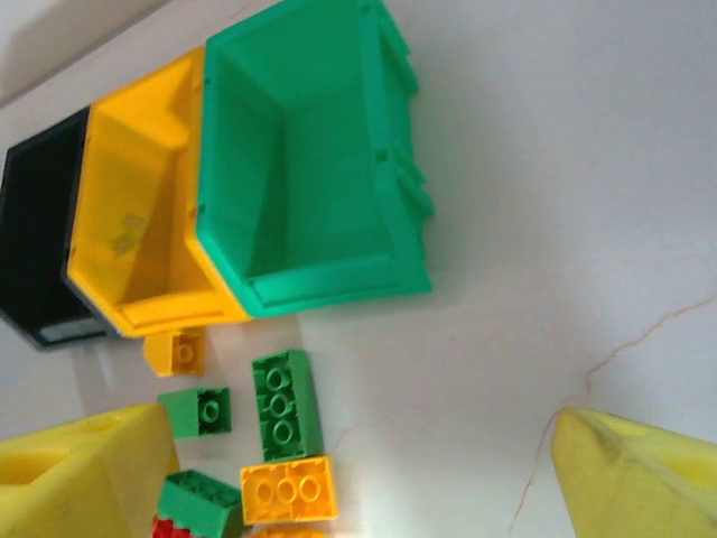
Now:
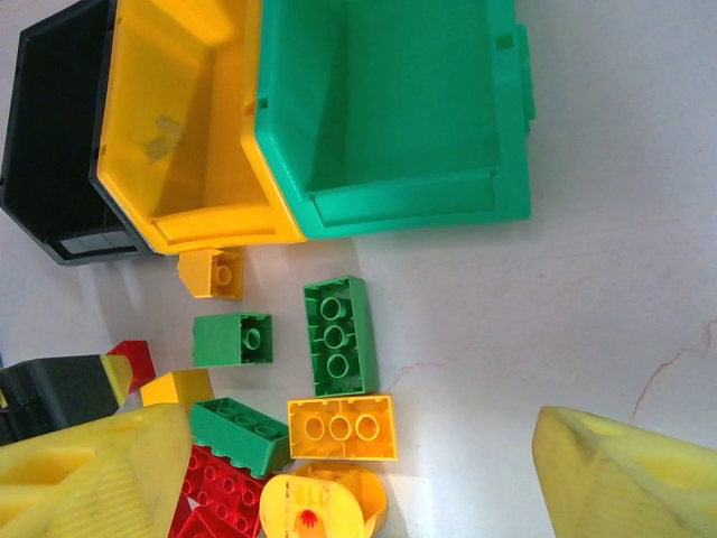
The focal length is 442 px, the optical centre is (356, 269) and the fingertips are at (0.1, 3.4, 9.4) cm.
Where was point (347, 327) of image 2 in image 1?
[290, 396]
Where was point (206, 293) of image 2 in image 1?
[168, 371]
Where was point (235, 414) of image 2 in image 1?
[196, 484]
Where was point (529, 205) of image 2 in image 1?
[428, 281]
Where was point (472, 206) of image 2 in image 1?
[381, 284]
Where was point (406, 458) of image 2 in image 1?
[347, 516]
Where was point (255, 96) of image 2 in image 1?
[196, 203]
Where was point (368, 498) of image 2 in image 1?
out of view
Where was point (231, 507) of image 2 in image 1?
out of view
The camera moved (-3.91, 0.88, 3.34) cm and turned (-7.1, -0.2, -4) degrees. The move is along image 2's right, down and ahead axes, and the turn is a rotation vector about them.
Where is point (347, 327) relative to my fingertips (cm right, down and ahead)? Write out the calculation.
In image 1: (290, 396)
Lens distortion: small
Without the rotation = (290, 396) rotated by (7.1, 0.2, 4) degrees = (287, 334)
Shift in x = 287 − 347 = -60 px
Pixels from centre = 287 − 356 = -69 px
Depth = (focal length × move right − pixels from centre × move ahead) / shift = (442 × (-3.91) − (-69) × 3.34) / (-60) = (-1728.22 − (-230.46)) / (-60) = -1497.76 / (-60) = 25.0 cm
Right of the camera = (x − centre x) × depth / focal length = (347 − 356) × 25.0 / 442 = -0.5 cm
Down from the camera = (y − centre y) × depth / focal length = (327 − 269) × 25.0 / 442 = 3.3 cm
Offset = (right, down, depth) − fingertips = (-0.5, 3.3, 25.0) − (0.1, 3.4, 9.4) = (-0.6, -0.1, 15.6) cm
Between the fingers? no
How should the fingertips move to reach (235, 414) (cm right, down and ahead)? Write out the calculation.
In image 1: (196, 484)
Lens distortion: small
Without the rotation = (196, 484) rotated by (7.1, 0.2, 4) degrees = (193, 409)
Shift in x = 193 − 235 = -42 px
Pixels from centre = 193 − 356 = -163 px
Depth = (focal length × move right − pixels from centre × move ahead) / shift = (442 × (-3.91) − (-163) × 3.34) / (-42) = (-1728.22 − (-544.42)) / (-42) = -1183.8 / (-42) = 28.2 cm
Right of the camera = (x − centre x) × depth / focal length = (235 − 356) × 28.2 / 442 = -7.7 cm
Down from the camera = (y − centre y) × depth / focal length = (414 − 269) × 28.2 / 442 = 9.3 cm
Offset = (right, down, depth) − fingertips = (-7.7, 9.3, 28.2) − (0.1, 3.4, 9.4) = (-7.8, 5.9, 18.8) cm
Between the fingers? no
